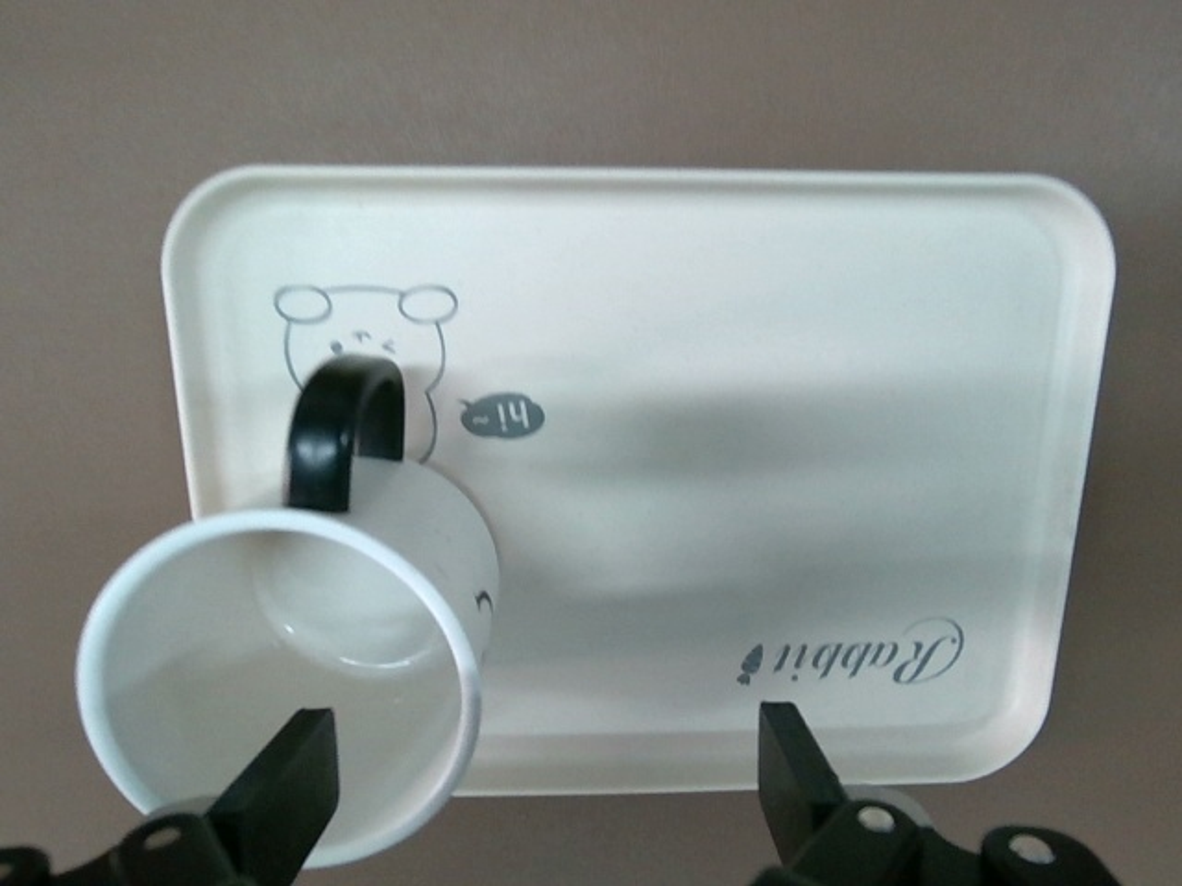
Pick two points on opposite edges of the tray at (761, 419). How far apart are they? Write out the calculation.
True span ≈ 22.4 cm
Opposite edges: (633, 790), (638, 170)
Apparent span = √((638 − 633)² + (790 − 170)²) = 620 px
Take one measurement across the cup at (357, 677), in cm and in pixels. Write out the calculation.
True span ≈ 8.9 cm
Opposite edges: (198, 518), (459, 779)
Apparent span = √((459 − 198)² + (779 − 518)²) = 369 px
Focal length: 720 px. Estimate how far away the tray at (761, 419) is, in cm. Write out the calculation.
Distance from the camera = focal length × true span / apparent span = 720 × 22.4 / 620 = 26.0 cm
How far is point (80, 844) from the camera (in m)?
0.275
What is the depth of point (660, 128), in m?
0.228
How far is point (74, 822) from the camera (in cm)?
27.3
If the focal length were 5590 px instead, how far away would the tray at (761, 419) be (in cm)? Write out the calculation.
Distance from the camera = focal length × true span / apparent span = 5590 × 22.4 / 620 = 202.0 cm
